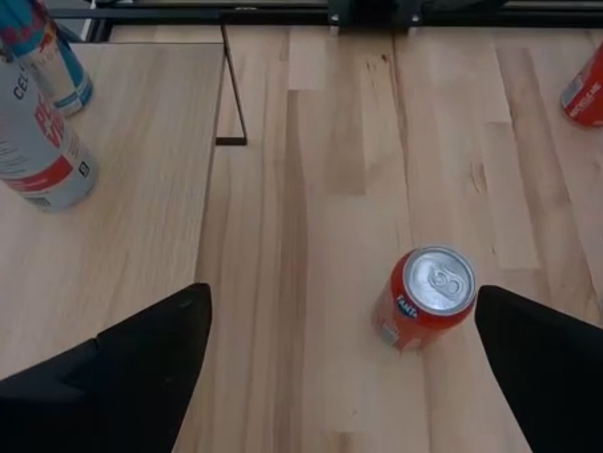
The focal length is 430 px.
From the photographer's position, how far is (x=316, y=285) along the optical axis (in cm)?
44.2

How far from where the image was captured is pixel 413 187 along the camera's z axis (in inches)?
19.31

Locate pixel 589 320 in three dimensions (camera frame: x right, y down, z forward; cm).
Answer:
(28.8, 9.4, 42.2)

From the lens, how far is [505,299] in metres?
0.094

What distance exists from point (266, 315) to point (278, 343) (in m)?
0.030

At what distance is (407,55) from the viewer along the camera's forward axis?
577 mm

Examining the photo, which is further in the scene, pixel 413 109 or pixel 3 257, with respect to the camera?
pixel 413 109

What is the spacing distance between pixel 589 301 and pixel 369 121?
1.018 feet

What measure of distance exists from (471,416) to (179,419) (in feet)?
1.226

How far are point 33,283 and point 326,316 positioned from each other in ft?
0.827

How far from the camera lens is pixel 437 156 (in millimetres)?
507

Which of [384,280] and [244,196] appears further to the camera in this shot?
[244,196]

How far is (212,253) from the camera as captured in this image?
0.459 meters

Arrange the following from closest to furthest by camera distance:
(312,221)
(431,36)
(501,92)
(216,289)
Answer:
(216,289)
(312,221)
(501,92)
(431,36)

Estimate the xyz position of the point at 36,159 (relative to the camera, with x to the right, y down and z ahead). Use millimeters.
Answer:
(-166, -42, 271)

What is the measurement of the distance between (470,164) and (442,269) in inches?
9.02

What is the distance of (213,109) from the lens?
35.5cm

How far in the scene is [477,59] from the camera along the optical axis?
22.57 inches

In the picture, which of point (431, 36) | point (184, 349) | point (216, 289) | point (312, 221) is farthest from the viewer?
point (431, 36)

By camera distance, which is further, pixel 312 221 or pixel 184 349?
pixel 312 221

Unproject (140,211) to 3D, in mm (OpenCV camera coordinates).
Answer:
(-117, -11, 316)

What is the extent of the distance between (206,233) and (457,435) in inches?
12.36

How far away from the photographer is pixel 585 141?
51.4 centimetres
